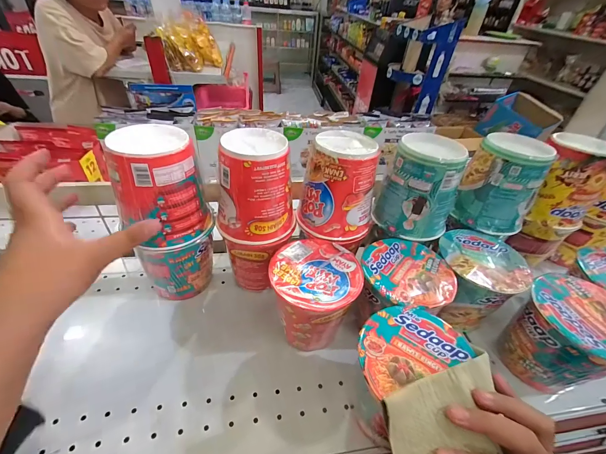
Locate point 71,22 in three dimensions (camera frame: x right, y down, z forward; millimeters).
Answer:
(-899, -797, 1092)

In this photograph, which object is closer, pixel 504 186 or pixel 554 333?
pixel 554 333

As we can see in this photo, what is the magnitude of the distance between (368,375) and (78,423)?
0.293m

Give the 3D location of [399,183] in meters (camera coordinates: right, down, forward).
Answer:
(0.120, -0.055, 0.352)

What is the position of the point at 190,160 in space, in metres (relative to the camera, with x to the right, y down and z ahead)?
(-0.120, -0.071, 0.301)

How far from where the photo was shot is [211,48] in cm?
131.2

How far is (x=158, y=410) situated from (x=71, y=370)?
111 mm

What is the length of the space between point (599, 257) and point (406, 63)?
2.089m

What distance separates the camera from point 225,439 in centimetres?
28.2

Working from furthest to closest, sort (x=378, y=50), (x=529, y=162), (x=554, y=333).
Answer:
(x=378, y=50), (x=529, y=162), (x=554, y=333)

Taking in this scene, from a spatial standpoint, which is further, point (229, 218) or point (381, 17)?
point (381, 17)

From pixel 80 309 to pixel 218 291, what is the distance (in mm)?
173

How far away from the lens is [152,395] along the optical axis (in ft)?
1.009

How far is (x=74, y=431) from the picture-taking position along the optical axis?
27.6 centimetres

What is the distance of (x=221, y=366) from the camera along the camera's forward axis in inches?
13.29

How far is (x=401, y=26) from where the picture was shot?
1.885 metres

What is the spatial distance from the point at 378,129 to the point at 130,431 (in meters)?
0.639

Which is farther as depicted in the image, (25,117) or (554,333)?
(25,117)

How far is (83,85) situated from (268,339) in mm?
1430

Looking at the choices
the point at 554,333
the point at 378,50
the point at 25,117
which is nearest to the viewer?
the point at 554,333

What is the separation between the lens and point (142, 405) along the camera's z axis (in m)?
0.299

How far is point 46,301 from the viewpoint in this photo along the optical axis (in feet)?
0.650

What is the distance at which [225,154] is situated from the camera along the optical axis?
29.2 centimetres
